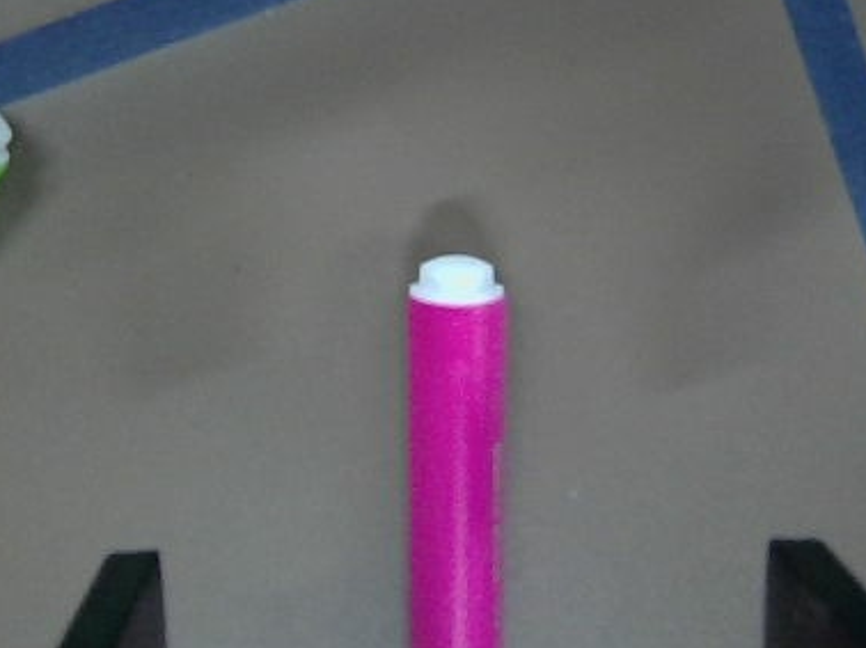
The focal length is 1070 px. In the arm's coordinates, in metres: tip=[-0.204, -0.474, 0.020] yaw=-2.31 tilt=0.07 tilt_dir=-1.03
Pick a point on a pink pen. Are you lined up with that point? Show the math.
Pink pen: pixel (454, 310)
Where the gripper would land: (453, 553)
Gap right in the image ≈ 0.001 m
Gap up in the image ≈ 0.039 m
Image right, in the arm's axes = (cos(yaw), sin(yaw)) = (cos(-2.31), sin(-2.31)) = (-0.674, -0.739)
Image up, in the arm's axes = (-sin(yaw), cos(yaw)) = (0.739, -0.674)
Move = gap right × image right + gap up × image up = 0.001 × (-0.674, -0.739) + 0.039 × (0.739, -0.674) = (0.028, -0.027) m
New position = tip + move = (-0.204, -0.474) + (0.028, -0.027) = (-0.176, -0.501) m
Distance to move = √(0.028² + (-0.027)²) = 0.039 m
Lined up (within 0.02 m)? 0.039 ≥ 0.02, so no
